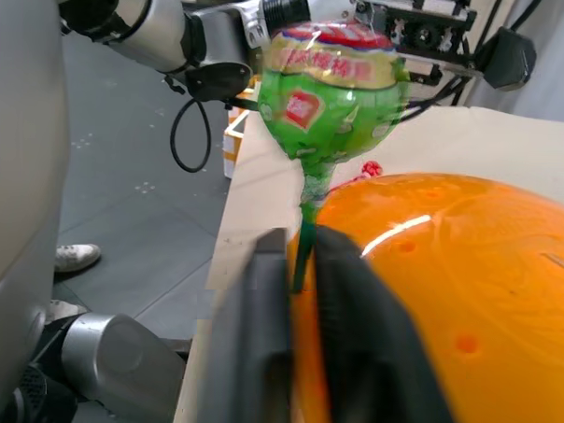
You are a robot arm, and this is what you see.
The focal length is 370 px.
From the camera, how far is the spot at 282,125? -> 93 mm
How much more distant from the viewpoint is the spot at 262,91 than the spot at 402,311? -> 30 mm
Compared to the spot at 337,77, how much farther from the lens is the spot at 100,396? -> 266 mm
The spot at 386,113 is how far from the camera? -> 93 mm
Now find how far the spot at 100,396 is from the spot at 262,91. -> 376 mm
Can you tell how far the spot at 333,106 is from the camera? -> 89 mm
